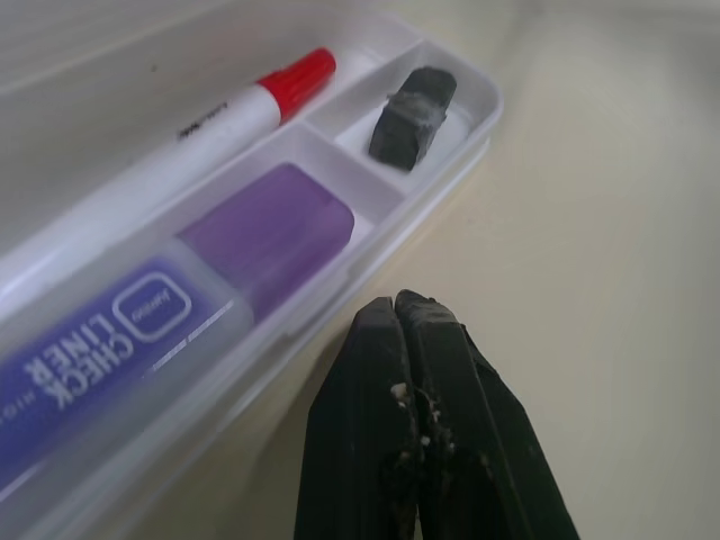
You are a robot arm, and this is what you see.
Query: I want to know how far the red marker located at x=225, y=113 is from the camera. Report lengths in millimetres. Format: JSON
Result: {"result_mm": 117}
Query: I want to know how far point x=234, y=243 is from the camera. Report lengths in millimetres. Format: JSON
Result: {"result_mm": 92}
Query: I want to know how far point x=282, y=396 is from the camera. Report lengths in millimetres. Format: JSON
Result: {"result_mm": 96}
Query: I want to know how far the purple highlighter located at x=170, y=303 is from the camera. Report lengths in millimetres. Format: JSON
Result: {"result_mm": 80}
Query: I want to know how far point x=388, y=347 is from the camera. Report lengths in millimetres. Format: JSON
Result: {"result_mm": 73}
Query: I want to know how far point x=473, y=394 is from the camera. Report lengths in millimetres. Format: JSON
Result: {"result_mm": 63}
